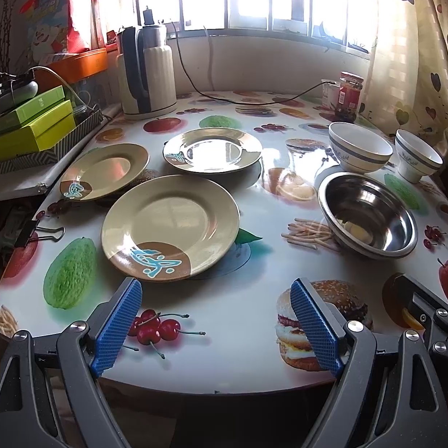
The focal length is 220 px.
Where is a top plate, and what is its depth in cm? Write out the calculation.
Pixel: (206, 149)
Opposite edges: (163, 150), (262, 150)
Span in pixels = 262 − 163 = 99 px
Real span ≈ 14.7 cm
Depth = focal length × real span / span in pixels = 220 × 14.7 / 99 = 32.7 cm
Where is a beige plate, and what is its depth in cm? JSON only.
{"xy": [170, 227], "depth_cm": 23.3}
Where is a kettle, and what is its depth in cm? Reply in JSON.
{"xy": [146, 61], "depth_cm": 38.1}
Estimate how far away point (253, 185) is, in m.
0.281
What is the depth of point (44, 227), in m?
0.246
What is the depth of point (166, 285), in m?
0.190
